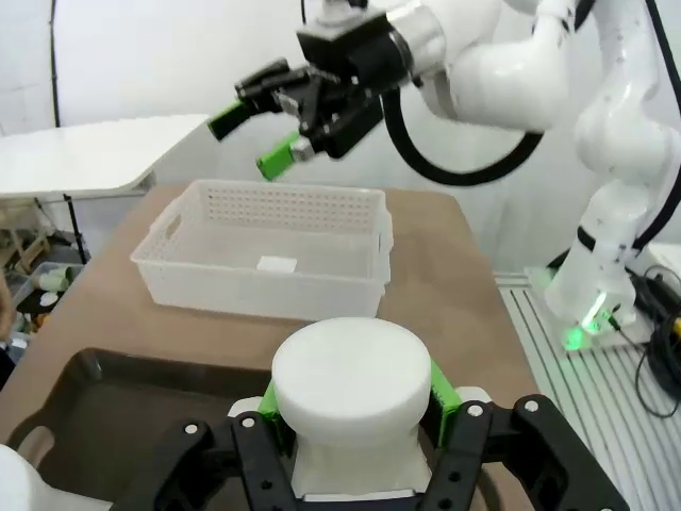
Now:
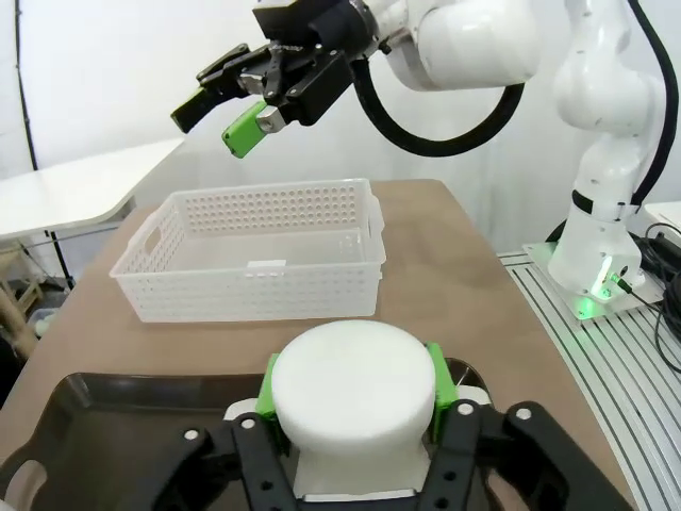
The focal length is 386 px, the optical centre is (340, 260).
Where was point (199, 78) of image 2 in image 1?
[237, 88]
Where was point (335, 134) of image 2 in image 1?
hidden
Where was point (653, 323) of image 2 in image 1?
[636, 362]
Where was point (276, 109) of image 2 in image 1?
[308, 142]
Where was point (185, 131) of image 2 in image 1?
[218, 138]
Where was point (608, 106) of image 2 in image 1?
[624, 154]
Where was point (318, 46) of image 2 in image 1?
[355, 80]
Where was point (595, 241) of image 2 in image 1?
[592, 277]
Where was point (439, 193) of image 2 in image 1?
[451, 209]
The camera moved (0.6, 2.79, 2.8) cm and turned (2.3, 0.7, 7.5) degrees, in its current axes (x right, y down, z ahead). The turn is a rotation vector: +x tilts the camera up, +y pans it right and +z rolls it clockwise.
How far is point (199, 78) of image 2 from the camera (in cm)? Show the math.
Match in image 1: (237, 88)
Lens distortion: too large to triangulate
Depth by eye ≈ 30.6 cm
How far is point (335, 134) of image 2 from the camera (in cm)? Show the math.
Match in image 1: hidden, so can't triangulate
Depth by eye ≈ 129.1 cm
